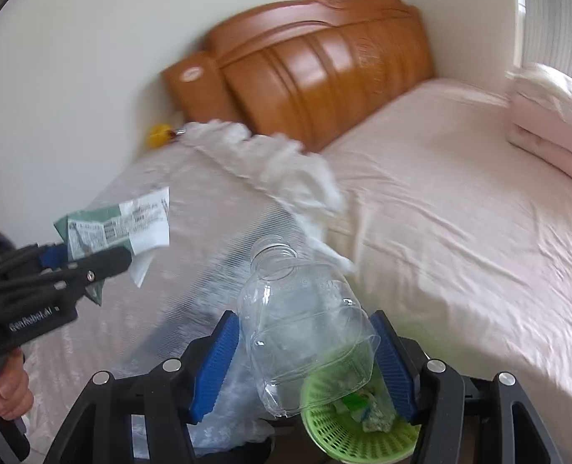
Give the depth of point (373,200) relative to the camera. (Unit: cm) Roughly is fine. 71 centimetres
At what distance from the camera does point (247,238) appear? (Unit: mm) 322 millimetres
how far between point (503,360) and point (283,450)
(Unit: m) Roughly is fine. 0.86 metres
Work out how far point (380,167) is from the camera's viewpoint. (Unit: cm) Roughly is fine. 79 centimetres
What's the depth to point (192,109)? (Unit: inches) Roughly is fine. 25 inches
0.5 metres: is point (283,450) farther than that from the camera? yes
